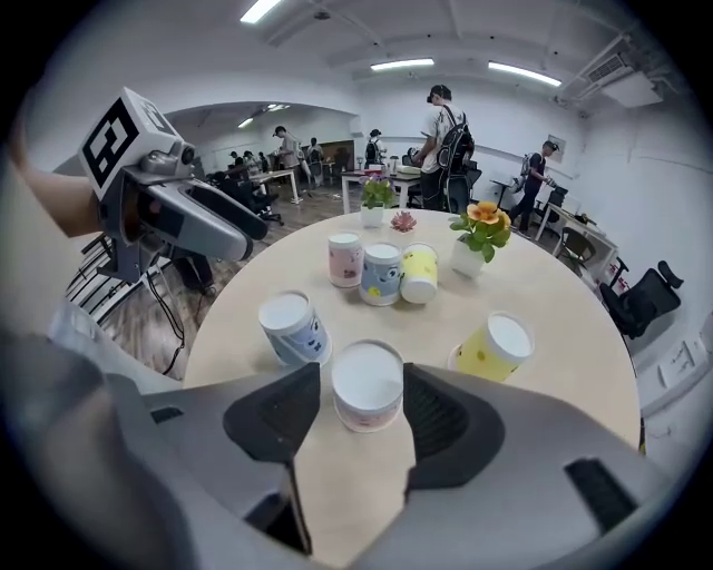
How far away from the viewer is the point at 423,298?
0.829 feet

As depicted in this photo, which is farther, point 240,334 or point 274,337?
point 240,334

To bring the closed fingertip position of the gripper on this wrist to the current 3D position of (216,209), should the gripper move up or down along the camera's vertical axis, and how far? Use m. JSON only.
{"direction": "up", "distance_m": 0.136}

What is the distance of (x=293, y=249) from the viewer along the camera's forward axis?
416 mm

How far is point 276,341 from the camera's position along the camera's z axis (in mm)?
147

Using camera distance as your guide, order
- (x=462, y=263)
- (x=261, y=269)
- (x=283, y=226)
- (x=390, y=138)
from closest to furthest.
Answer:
(x=462, y=263) → (x=261, y=269) → (x=283, y=226) → (x=390, y=138)

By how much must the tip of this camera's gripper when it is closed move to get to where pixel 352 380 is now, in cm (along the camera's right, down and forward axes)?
(0.0, 1.9, 0.8)

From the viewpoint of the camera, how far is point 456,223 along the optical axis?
288 mm

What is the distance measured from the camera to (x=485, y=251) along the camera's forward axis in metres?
0.24

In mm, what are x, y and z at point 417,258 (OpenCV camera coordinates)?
(87, -38, 255)

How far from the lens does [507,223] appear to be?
22.8 cm

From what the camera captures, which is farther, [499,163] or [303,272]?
[499,163]

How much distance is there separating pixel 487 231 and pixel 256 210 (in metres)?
2.77

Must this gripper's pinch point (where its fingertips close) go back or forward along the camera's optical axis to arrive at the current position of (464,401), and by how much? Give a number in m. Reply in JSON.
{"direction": "back", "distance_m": 0.048}

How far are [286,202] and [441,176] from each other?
3699 mm

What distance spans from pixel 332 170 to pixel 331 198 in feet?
5.02

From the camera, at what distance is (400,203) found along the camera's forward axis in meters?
1.49

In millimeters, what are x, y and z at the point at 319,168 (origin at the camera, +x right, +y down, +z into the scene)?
(-1184, -3202, 4116)

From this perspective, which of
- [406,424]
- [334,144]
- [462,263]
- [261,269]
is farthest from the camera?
[334,144]

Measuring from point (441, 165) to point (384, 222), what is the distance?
120.7 centimetres

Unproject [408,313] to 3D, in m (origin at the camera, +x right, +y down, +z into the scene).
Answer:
(0.072, 0.047, 0.253)

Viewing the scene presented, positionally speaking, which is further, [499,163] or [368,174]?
[499,163]

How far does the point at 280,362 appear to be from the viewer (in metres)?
0.19

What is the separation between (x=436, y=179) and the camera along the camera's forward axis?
1352 millimetres

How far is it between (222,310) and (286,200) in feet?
14.47

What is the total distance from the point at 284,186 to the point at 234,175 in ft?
7.53

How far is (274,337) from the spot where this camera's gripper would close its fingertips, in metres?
0.08
